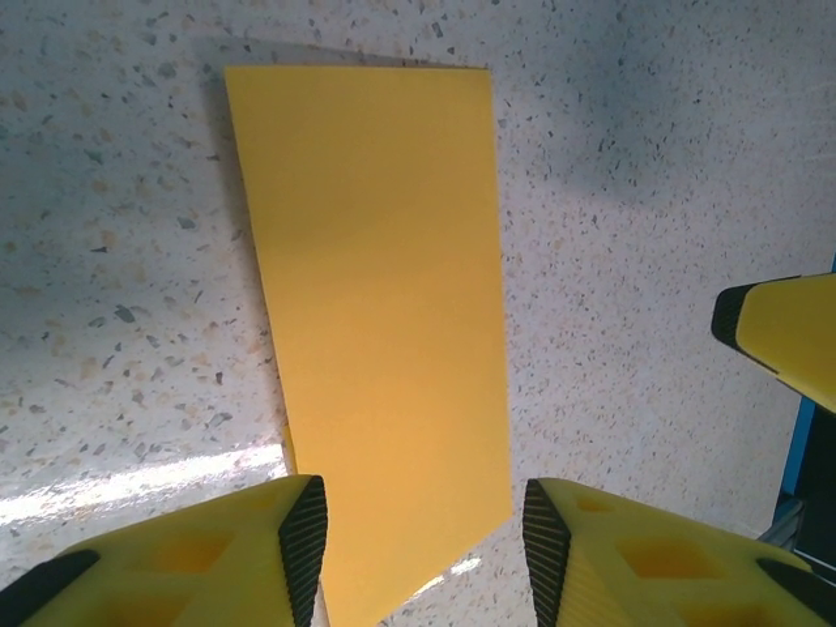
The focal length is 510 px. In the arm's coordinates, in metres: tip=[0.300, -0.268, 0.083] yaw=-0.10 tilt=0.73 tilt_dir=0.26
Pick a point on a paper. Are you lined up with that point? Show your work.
Paper: at (370, 169)
Going straight down, the gripper lands at: (266, 385)
Error right in the image: about 0.037 m
Error up in the image: about 0.062 m
Image right, in the arm's axes = (cos(yaw), sin(yaw)) = (cos(-0.10), sin(-0.10)) = (0.995, -0.100)
Image up, in the arm's axes = (-sin(yaw), cos(yaw)) = (0.100, 0.995)
Move = error right * image right + error up * image up = 0.037 * (0.995, -0.100) + 0.062 * (0.100, 0.995) = (0.043, 0.058) m
Goal = tip + move = (0.300, -0.268) + (0.043, 0.058) = (0.343, -0.210) m
Length of the move = sqrt(0.043^2 + 0.058^2) = 0.072 m
Lined up (within 0.02 m)? 0.072 >= 0.02, so no
